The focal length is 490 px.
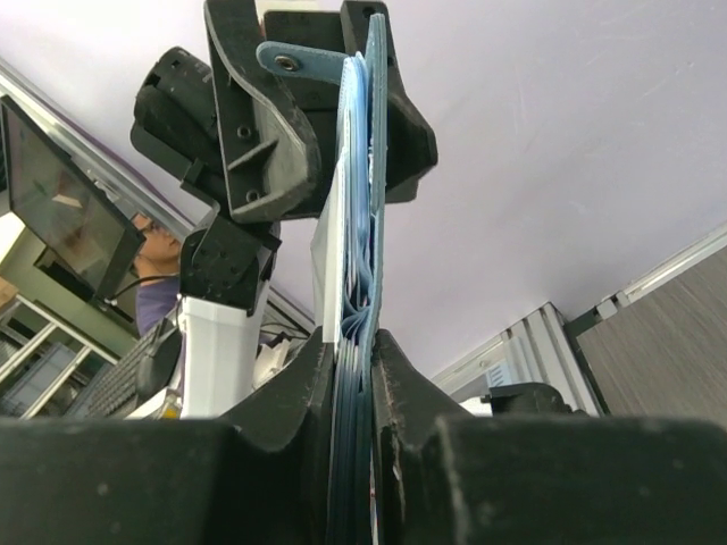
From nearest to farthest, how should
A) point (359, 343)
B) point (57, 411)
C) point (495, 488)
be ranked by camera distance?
point (495, 488) < point (359, 343) < point (57, 411)

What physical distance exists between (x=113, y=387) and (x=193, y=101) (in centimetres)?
61.0

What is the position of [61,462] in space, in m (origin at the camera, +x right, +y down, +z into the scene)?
(-0.020, 0.013, 0.032)

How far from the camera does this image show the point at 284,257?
2.360 feet

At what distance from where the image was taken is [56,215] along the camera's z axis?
0.647 meters

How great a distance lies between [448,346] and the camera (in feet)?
2.637

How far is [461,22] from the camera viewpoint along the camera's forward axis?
1.827ft

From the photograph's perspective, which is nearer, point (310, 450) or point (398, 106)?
point (310, 450)

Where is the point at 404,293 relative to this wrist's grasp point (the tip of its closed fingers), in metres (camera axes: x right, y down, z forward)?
(0.068, 0.012, 0.608)

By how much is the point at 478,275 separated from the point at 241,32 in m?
0.575

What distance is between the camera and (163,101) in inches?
11.48

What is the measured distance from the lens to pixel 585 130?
60.7cm

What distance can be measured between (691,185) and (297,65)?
624mm

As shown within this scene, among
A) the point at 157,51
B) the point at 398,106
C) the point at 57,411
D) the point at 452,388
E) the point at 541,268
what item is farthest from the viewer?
the point at 57,411

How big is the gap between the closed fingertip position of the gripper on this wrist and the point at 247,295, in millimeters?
220

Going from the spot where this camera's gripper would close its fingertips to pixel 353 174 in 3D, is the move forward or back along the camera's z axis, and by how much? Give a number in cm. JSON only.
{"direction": "back", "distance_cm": 3.2}

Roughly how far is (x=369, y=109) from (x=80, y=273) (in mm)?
761

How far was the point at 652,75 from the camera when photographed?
1.864ft

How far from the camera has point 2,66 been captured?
62.0 cm

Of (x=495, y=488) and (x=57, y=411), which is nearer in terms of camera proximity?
(x=495, y=488)

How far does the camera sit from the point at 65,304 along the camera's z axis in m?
3.872

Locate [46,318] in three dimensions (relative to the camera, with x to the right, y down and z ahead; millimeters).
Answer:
(-2429, 353, 3718)

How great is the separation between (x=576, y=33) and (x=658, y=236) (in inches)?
11.77

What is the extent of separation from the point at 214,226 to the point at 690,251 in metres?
0.599

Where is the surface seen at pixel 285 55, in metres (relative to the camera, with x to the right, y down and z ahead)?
(-0.031, -0.086, 0.194)

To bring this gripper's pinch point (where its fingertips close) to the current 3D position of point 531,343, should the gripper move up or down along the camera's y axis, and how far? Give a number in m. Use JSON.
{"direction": "down", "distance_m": 0.083}

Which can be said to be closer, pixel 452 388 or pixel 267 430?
pixel 267 430
